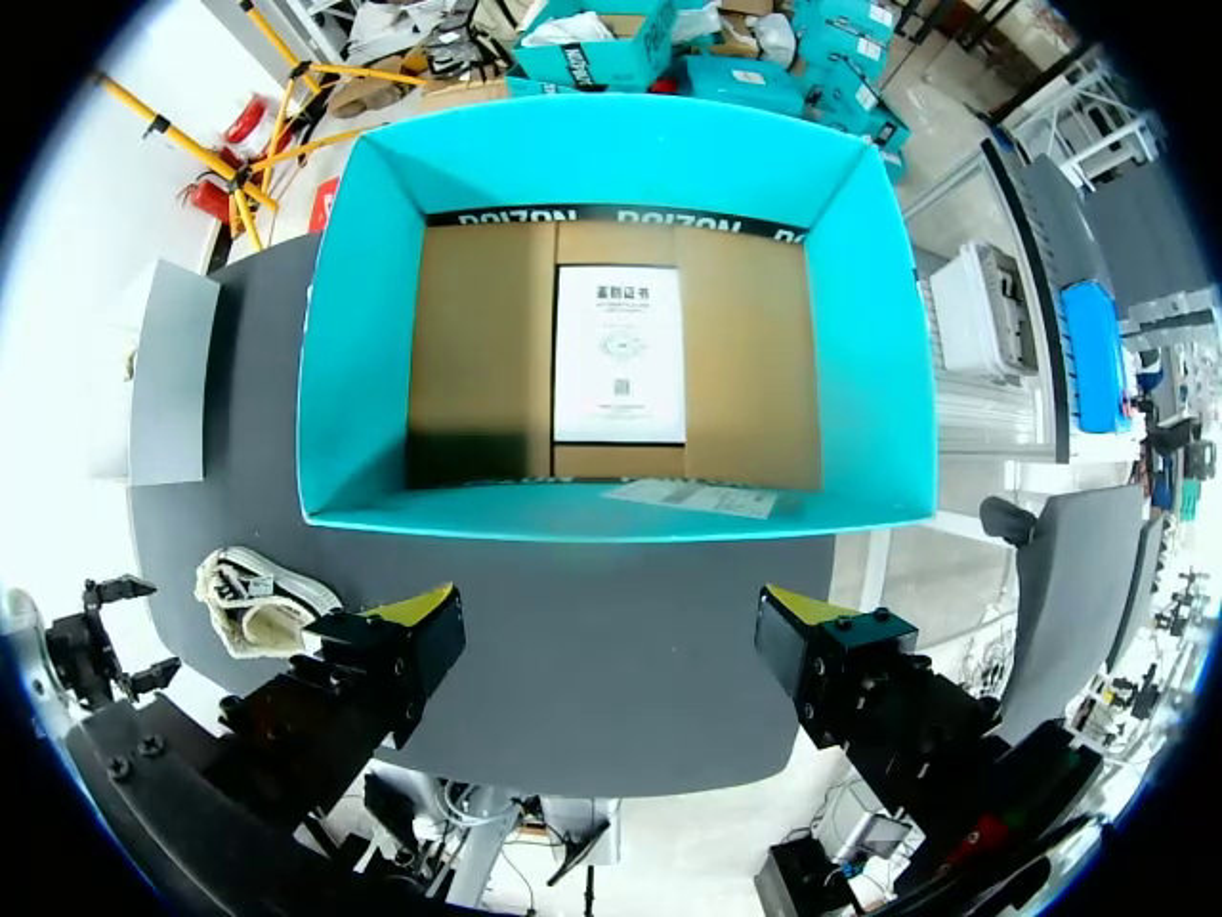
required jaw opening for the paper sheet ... 11.3 cm
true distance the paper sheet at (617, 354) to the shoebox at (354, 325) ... 22.1 cm
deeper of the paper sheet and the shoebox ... the paper sheet
